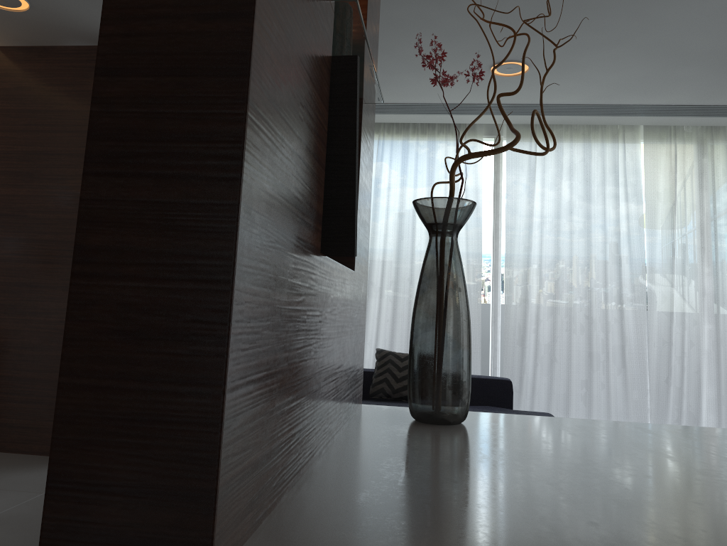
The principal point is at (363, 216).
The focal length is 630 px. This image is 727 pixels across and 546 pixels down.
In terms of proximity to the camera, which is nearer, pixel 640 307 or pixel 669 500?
pixel 669 500

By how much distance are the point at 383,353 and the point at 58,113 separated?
2.74 m

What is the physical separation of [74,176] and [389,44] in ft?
7.02

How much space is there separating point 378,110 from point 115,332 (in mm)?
4799

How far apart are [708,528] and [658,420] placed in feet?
16.3

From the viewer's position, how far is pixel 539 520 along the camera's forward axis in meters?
0.50

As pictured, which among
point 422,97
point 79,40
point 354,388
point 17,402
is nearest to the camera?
point 354,388

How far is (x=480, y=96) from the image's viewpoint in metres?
4.67

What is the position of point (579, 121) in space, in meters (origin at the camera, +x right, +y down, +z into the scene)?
(1.78, -0.78, 5.15)

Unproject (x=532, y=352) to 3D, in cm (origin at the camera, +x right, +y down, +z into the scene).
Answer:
(136, 109, 505)

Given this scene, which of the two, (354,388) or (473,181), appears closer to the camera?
(354,388)

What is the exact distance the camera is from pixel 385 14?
137 inches

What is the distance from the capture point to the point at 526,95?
4.61 m

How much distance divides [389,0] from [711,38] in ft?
6.11

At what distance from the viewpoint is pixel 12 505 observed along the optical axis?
9.14 ft

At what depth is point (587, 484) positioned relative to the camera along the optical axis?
63cm

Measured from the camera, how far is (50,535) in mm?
376

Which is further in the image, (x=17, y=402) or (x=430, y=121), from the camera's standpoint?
(x=430, y=121)

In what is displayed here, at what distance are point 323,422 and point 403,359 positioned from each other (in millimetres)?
3891

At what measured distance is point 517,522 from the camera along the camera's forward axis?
1.63 ft

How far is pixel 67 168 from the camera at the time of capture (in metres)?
3.96

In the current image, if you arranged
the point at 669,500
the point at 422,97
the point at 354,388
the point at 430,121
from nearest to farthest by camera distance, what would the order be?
the point at 669,500, the point at 354,388, the point at 422,97, the point at 430,121

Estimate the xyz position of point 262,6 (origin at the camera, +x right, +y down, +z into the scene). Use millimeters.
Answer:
(-69, -144, 430)
